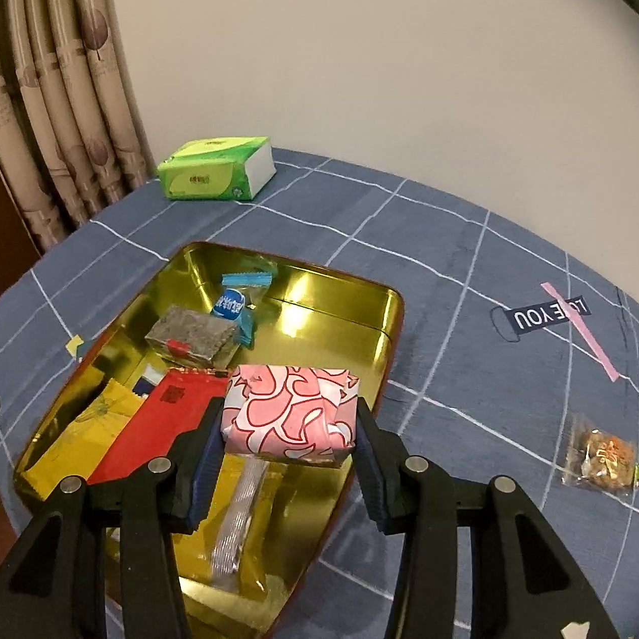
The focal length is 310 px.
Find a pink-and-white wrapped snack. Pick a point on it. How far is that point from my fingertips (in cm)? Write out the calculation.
Where the fingertips would meet: at (289, 411), depth ≈ 12.9 cm
Pink-and-white wrapped snack: at (292, 417), depth ≈ 10.2 cm
Forward = object depth - fingertip depth = 10.2 - 12.9 = -2.7 cm
Right of the fingertips ≈ 0.1 cm
Down from the fingertips ≈ -0.6 cm
Straight-line distance = √(forward² + right² + down²) = √((-2.7)² + 0.1² + (-0.6)²) = 2.8 cm
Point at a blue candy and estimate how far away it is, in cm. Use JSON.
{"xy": [239, 300], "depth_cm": 22.6}
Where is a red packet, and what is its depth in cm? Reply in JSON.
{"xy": [157, 417], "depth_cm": 16.0}
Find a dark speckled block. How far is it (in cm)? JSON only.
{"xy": [190, 338], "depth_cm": 20.6}
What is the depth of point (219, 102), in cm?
48.5
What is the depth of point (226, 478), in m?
0.137
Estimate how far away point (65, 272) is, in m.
0.325
